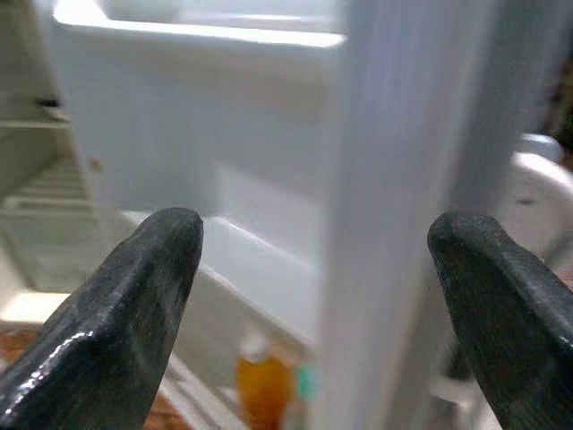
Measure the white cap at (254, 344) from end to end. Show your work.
Physical span ≈ 3.8 cm
Endpoints: (254, 331), (254, 363)
Span in the image = 363 - 331 = 32 px
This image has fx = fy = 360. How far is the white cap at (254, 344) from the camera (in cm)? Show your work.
Depth = focal length * physical span / span in the image = 360 * 3.8 / 32 = 42.8 cm
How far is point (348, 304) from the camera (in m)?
0.237
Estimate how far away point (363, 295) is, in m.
0.233
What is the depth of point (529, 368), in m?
0.063
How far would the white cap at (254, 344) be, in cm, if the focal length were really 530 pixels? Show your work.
Depth = focal length * physical span / span in the image = 530 * 3.8 / 32 = 62.9 cm
